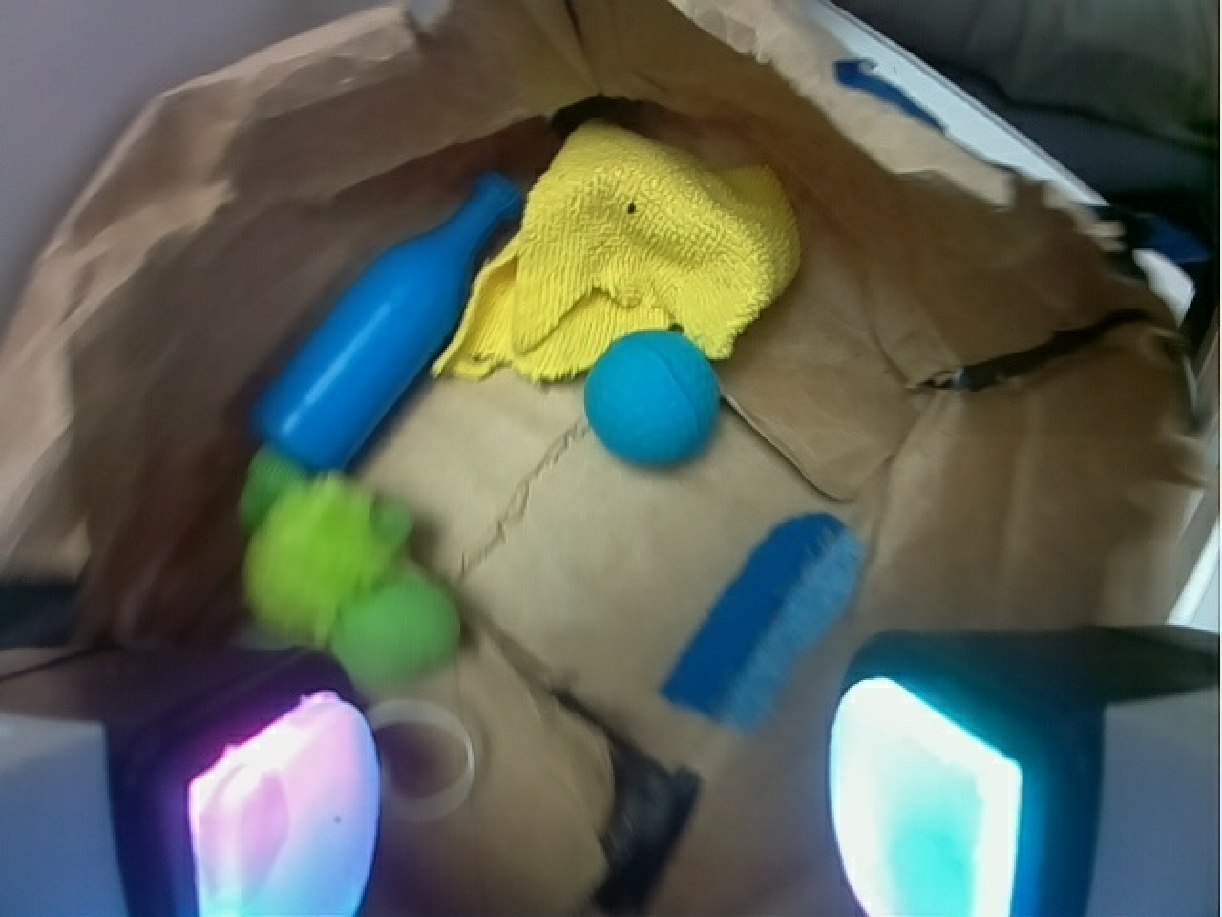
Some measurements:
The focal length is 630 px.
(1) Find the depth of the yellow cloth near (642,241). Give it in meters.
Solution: About 0.192 meters.
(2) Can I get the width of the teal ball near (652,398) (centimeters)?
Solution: About 3.8 centimeters.
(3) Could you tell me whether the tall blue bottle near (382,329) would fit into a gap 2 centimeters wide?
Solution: No.
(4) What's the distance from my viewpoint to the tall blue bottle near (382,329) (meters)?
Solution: About 0.193 meters.
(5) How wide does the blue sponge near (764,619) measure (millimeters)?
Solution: About 30 millimeters.
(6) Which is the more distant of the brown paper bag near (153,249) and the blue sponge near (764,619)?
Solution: The blue sponge.
